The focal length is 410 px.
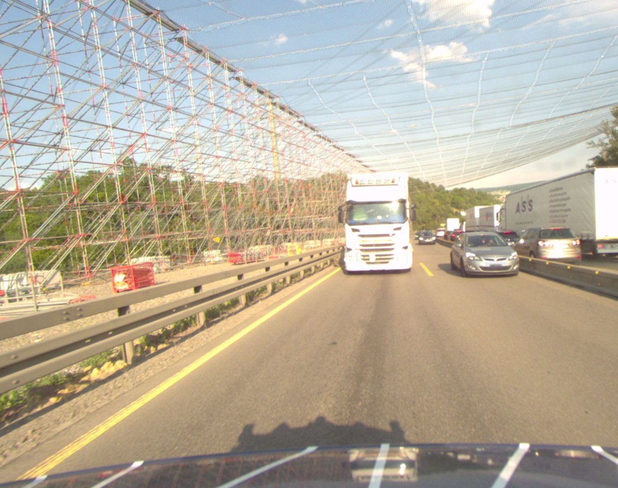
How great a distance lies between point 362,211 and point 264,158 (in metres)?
26.3

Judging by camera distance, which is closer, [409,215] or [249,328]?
[249,328]

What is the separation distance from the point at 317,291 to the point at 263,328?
459 centimetres

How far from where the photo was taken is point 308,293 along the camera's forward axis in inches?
467

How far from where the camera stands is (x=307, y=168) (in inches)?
2066

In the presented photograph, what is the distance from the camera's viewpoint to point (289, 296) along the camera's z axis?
11.7 metres

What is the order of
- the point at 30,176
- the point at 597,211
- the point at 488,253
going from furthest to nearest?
the point at 30,176 → the point at 597,211 → the point at 488,253

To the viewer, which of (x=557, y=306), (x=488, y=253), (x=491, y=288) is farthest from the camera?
(x=488, y=253)

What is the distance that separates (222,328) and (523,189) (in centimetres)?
2269

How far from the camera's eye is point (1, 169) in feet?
74.7

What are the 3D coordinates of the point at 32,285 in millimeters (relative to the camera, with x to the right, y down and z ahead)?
(-10975, 1681, 19373)

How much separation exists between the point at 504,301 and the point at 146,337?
6.97 m

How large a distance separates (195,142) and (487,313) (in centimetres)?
3350

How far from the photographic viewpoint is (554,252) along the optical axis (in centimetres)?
1317

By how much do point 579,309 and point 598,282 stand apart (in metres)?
1.54

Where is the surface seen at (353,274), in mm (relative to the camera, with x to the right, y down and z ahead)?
(1868, 1188, 16001)

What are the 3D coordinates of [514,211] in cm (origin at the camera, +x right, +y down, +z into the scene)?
(1411, -219, 2599)

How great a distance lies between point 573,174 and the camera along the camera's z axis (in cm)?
1663

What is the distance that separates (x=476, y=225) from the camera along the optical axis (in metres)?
42.7

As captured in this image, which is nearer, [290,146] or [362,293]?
[362,293]

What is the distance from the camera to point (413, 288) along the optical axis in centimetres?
1137

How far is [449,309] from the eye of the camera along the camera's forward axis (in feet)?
27.1

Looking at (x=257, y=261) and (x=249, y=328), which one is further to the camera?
(x=257, y=261)
